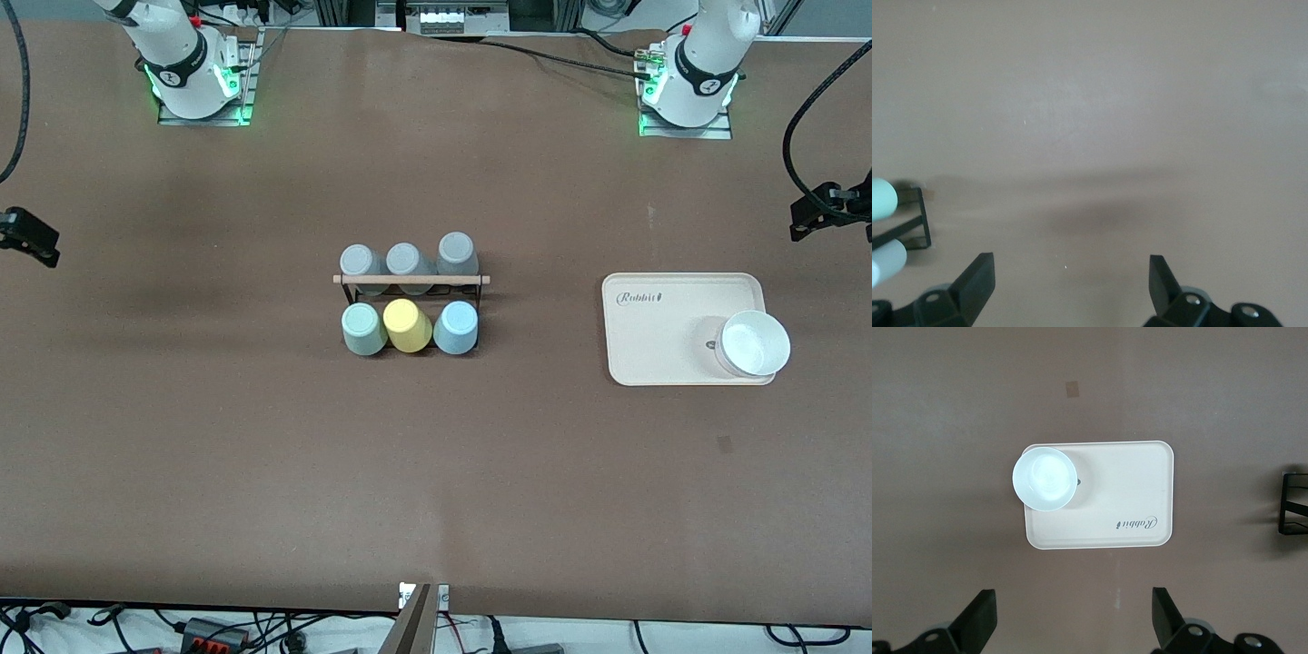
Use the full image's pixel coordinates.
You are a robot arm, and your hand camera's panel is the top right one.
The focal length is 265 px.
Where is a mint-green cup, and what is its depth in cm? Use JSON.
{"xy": [882, 197], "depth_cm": 45.3}
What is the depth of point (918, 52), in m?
0.52
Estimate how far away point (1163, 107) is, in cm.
55.2
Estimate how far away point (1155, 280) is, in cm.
13.6
